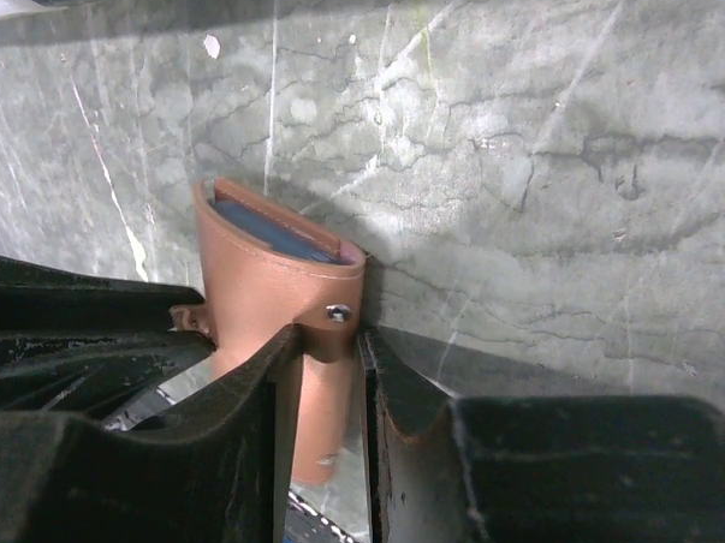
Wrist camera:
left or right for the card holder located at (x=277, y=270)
left

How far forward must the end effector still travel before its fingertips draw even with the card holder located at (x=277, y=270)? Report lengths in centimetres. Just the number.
0.6

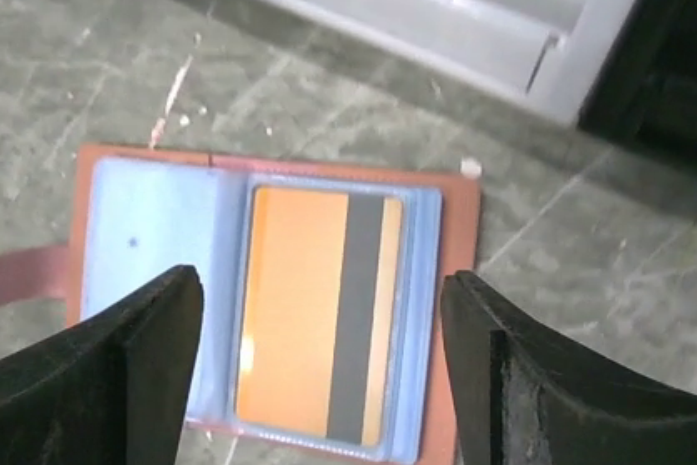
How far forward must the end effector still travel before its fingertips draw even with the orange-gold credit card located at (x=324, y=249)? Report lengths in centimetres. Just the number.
5.2

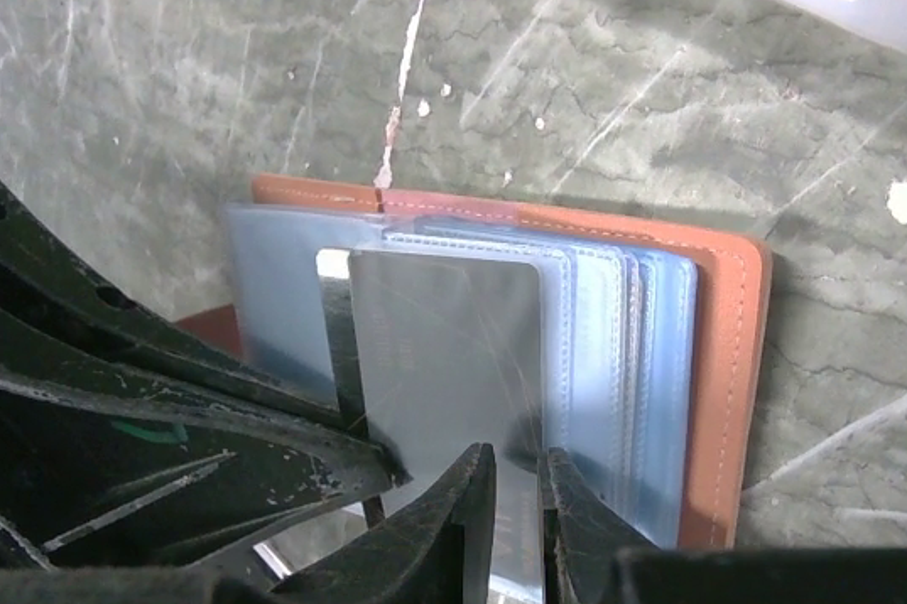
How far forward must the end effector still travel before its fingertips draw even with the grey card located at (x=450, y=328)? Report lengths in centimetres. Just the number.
2.3

